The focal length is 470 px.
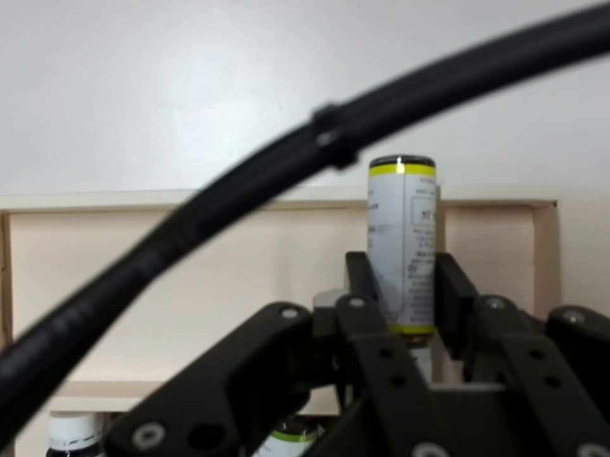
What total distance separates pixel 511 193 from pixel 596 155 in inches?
2.13

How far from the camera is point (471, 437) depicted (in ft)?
0.266

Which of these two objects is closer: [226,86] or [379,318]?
[379,318]

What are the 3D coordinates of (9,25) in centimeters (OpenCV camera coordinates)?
(-13.9, -9.6, 22.4)

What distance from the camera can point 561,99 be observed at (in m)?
0.202

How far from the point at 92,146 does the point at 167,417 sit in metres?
0.171

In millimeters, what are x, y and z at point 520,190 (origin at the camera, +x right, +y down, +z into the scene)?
(84, -15, 181)

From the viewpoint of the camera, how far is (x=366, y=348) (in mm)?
99

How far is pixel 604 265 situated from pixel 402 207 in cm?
9.0

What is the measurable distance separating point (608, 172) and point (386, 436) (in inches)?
7.29

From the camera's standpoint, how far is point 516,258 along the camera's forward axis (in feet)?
0.656

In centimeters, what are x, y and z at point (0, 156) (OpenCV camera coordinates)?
(-14.4, -3.4, 22.5)

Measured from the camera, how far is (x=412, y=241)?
15.3 centimetres

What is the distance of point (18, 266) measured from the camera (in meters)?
0.222

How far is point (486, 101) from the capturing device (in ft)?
0.673

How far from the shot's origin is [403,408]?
7.9cm

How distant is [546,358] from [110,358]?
189 millimetres

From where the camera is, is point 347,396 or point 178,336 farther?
point 178,336

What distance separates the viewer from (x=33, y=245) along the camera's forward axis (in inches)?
8.72

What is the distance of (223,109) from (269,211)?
52 millimetres
